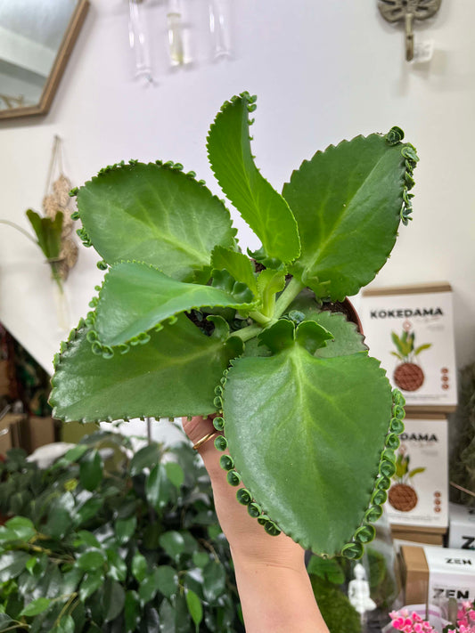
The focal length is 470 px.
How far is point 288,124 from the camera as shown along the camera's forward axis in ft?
4.00

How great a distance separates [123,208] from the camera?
40cm

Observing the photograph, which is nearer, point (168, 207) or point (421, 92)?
point (168, 207)

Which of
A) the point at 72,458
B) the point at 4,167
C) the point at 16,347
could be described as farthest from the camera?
the point at 16,347

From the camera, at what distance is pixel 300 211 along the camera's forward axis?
0.40 metres

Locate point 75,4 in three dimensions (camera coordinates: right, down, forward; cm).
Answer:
(-45, -87, 131)

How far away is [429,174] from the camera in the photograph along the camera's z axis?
1.16 m

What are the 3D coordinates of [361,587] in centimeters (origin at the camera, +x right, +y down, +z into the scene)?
(23, 51, 89)

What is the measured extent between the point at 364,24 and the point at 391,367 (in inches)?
32.6

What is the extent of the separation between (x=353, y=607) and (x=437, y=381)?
1.72 ft

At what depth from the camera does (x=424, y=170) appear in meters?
1.16

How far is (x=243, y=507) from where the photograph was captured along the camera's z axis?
41cm

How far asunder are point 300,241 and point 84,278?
1202 mm

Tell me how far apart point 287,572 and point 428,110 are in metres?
1.08

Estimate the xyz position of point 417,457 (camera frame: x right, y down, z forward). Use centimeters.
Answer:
(44, 34, 115)

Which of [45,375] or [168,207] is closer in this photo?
[168,207]

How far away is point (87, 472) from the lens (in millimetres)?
1039

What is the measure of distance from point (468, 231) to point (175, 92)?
852 millimetres

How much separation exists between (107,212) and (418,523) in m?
1.10

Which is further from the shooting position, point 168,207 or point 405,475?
point 405,475

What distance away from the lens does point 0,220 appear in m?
1.54

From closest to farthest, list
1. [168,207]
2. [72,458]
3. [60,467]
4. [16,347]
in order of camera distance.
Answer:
[168,207], [72,458], [60,467], [16,347]

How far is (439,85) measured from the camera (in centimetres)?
111
